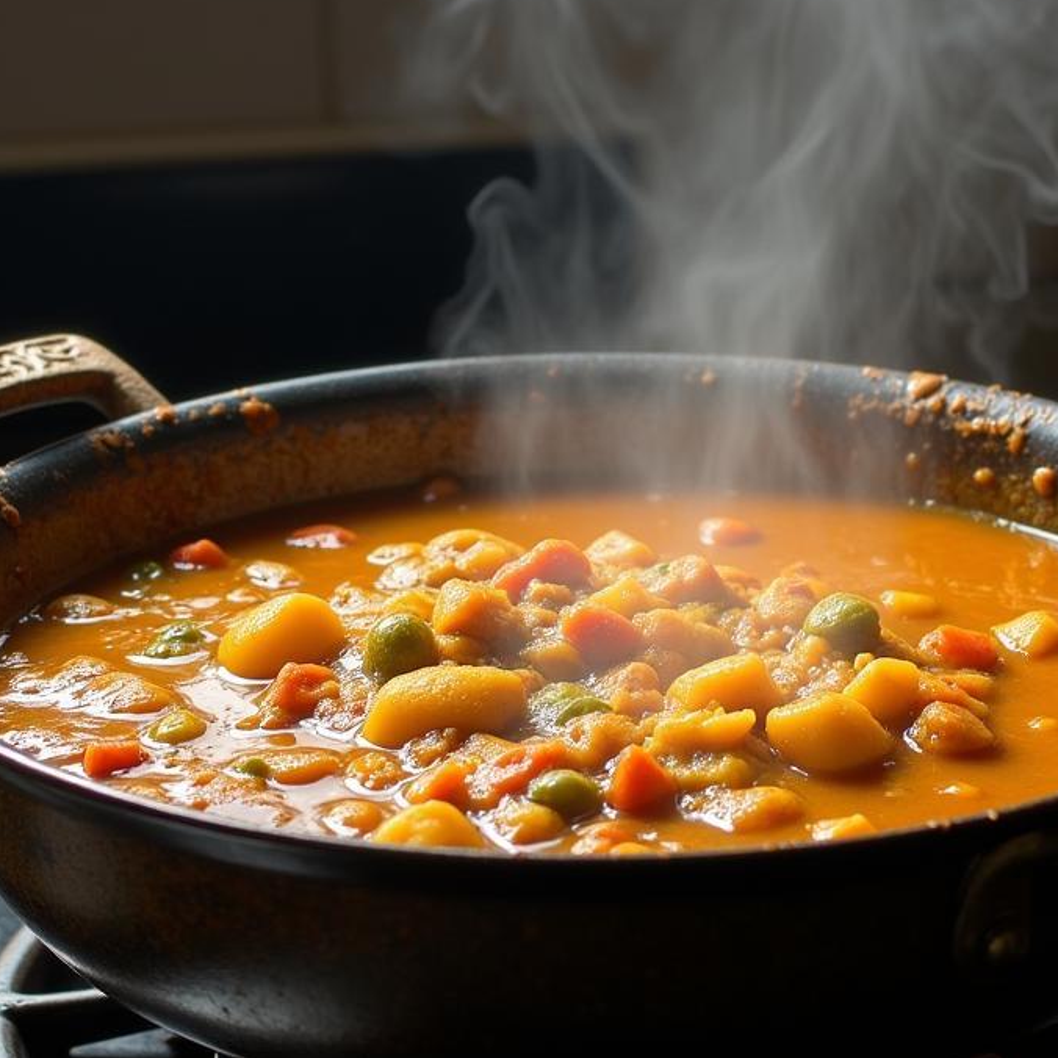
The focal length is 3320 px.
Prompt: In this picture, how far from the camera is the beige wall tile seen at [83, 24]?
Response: 1.076 metres

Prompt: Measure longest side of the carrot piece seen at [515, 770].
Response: 0.022 metres

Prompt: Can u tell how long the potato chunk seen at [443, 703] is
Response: 0.034 metres

